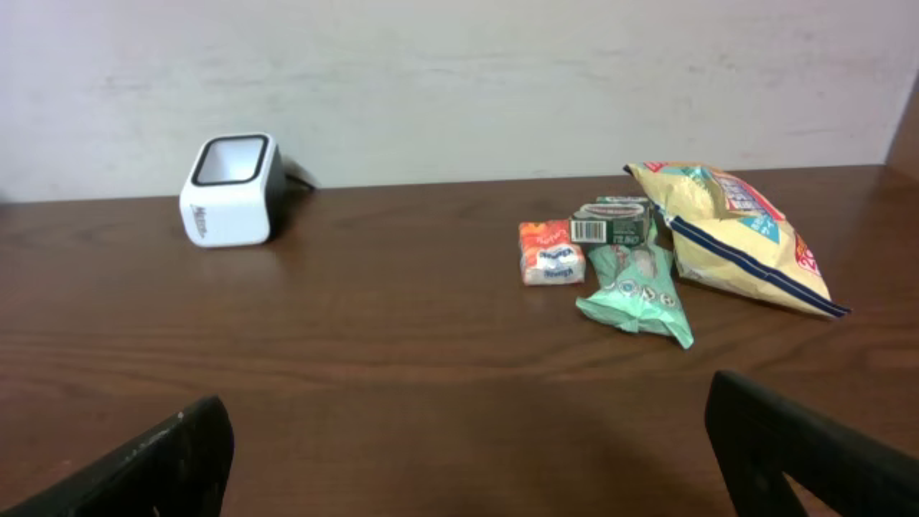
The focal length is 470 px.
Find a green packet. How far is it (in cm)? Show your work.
Location: (633, 303)
Edges: (580, 307), (673, 284)
Size in pixels = sqrt((673 - 580)**2 + (307 - 284)**2) = 96 px
True size ~ 7.3 cm
Distance = focal length * true size / size in pixels = 470 * 7.3 / 96 = 35.7 cm
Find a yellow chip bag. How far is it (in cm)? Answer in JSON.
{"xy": [741, 250], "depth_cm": 34.6}
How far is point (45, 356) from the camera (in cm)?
36.4
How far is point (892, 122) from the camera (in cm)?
57.8
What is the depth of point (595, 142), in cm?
58.7
